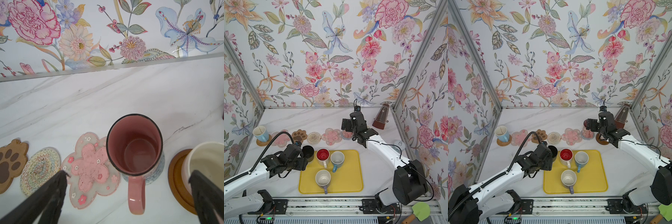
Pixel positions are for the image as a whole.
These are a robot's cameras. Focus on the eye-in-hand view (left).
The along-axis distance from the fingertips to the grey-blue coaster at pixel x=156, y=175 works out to 114 millimeters.
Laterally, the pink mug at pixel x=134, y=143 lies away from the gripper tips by 22 millimeters right.
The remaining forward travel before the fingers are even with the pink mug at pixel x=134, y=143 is 167 millimeters.
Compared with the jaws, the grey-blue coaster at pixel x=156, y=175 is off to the right.
